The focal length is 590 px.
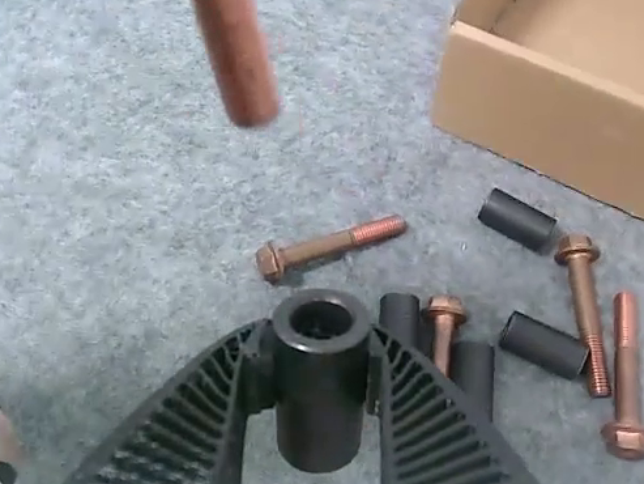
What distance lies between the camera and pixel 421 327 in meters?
0.258

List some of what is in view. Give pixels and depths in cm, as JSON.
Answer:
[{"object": "black sleeve", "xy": [316, 380], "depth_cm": 11.8}]

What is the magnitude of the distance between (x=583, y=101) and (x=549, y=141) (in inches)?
1.25

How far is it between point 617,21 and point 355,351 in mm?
351

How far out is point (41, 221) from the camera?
30.1 centimetres

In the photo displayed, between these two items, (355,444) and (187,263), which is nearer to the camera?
(355,444)

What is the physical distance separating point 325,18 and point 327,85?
5.8cm

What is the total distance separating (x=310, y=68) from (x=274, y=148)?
0.063m

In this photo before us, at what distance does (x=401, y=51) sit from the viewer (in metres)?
0.361

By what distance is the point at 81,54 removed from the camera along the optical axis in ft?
1.195

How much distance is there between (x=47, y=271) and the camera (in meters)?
0.286

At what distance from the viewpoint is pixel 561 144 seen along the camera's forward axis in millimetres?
283

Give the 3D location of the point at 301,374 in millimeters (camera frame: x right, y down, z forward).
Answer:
(-4, 27, 118)

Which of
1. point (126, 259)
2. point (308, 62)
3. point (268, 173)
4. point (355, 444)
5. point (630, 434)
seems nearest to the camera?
point (355, 444)

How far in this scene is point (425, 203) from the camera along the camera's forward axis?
30.4cm

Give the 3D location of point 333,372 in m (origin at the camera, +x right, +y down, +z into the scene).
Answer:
(0.002, 0.026, 0.117)

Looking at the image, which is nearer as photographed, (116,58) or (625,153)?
(625,153)

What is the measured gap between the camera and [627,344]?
25.4 centimetres
